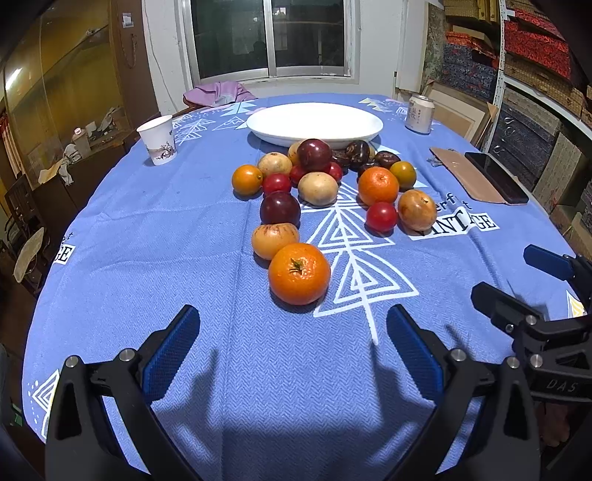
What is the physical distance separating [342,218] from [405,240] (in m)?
0.070

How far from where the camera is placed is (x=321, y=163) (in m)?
0.245

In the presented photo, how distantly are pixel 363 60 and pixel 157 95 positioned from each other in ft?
4.673

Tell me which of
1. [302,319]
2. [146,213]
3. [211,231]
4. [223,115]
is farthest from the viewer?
[223,115]

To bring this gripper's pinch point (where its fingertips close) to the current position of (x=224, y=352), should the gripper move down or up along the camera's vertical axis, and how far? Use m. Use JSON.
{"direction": "down", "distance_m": 0.042}

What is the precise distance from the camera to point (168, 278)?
0.188 m

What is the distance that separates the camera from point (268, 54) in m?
1.134

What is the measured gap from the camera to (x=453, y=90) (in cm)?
93.3

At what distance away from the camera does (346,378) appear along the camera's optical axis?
12.7cm

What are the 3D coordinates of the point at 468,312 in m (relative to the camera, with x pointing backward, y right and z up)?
(-0.143, 0.147, -0.057)

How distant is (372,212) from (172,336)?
0.648 ft

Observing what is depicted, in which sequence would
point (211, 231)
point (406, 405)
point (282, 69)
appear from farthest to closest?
point (282, 69) → point (211, 231) → point (406, 405)

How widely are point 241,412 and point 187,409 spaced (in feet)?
0.127

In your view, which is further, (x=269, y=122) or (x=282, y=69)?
(x=282, y=69)

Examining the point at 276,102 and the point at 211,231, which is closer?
the point at 211,231

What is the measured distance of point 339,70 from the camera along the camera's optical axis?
4.146ft

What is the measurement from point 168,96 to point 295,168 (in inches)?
58.94

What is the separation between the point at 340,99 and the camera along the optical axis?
61.3cm

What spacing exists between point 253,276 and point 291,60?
5.390ft

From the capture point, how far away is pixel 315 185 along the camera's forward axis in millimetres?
239

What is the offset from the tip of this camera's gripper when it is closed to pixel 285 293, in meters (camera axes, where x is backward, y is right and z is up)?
(-0.024, -0.005, 0.000)

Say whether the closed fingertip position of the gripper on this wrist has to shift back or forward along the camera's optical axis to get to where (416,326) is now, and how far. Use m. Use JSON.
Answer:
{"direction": "back", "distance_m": 0.046}

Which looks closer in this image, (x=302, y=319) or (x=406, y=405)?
(x=406, y=405)

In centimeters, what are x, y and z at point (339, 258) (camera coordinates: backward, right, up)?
(-19.7, 4.1, -1.3)

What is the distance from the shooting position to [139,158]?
0.402 meters

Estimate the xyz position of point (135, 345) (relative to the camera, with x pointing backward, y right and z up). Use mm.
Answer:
(-142, -130, -84)

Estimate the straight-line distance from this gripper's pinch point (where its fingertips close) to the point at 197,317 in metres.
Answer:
0.055
